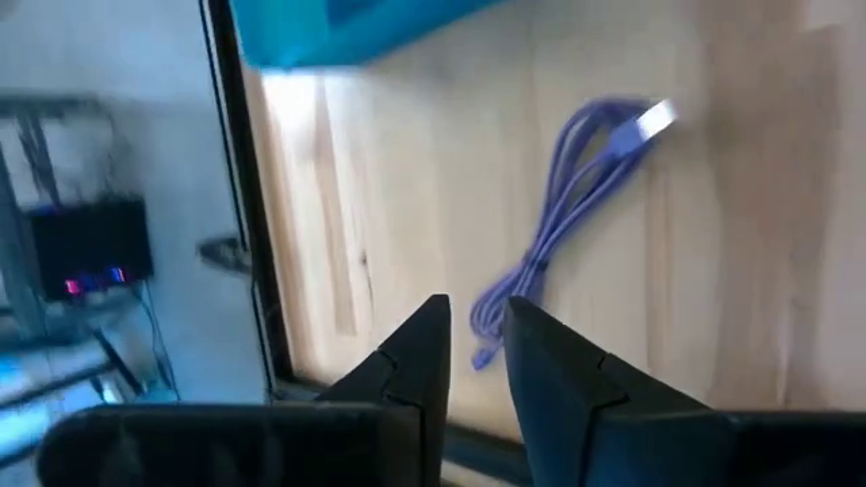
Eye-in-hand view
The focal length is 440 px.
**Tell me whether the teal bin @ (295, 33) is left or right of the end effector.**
Left

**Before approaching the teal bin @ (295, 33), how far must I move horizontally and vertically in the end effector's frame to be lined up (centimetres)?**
Left: 9.0 centimetres and up: 8.5 centimetres

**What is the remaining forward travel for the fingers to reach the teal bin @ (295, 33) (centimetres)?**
17.4 centimetres

